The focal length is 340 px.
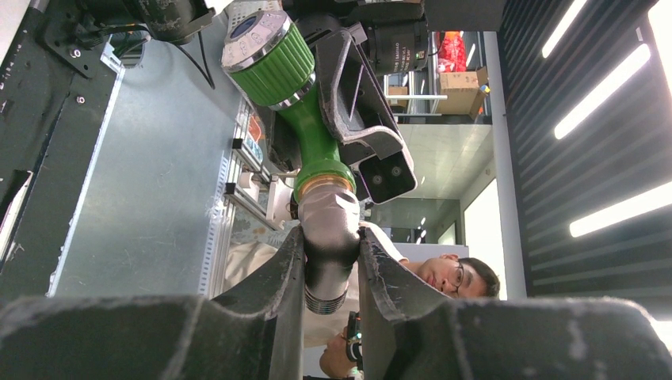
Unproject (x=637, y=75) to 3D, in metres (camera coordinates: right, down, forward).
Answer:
(2.299, -0.889, 2.588)

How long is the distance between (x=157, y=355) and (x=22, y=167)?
45.3cm

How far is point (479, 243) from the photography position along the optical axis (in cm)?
477.3

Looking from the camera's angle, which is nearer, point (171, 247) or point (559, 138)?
point (171, 247)

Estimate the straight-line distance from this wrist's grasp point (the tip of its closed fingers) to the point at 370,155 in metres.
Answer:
0.136

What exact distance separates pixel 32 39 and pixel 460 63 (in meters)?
4.693

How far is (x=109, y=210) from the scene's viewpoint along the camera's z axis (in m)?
0.473

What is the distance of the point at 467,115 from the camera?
455.3cm

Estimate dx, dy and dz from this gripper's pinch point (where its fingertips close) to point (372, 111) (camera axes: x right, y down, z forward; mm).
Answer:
(26, -74, 90)

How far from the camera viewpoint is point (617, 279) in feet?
8.812

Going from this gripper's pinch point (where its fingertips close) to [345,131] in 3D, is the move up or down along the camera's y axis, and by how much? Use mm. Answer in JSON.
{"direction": "up", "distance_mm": 48}

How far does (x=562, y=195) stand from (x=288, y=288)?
3.995 metres

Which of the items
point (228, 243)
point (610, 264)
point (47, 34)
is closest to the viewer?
point (47, 34)

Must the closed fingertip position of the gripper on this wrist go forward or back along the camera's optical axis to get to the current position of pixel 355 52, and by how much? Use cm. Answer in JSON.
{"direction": "forward", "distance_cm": 5.7}

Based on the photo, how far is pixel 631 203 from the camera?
2.475 metres

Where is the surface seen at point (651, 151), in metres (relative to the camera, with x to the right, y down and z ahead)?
(2.281, -0.290, 2.456)

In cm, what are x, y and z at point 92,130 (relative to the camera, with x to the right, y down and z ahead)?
(-31.8, -7.9, 43.7)

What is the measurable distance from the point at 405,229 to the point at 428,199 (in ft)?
1.901

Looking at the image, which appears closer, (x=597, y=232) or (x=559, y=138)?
(x=597, y=232)

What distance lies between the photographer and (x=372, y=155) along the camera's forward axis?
27.7 centimetres

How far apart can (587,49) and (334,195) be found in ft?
13.035

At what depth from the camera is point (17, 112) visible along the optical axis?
1.142ft

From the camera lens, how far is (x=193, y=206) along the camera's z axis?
0.693 metres

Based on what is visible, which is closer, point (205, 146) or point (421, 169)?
point (205, 146)

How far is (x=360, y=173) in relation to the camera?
0.307m

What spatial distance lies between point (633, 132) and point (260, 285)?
344.3 cm

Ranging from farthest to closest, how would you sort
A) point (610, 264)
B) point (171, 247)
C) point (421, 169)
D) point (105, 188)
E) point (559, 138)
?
point (421, 169) > point (559, 138) > point (610, 264) > point (171, 247) > point (105, 188)
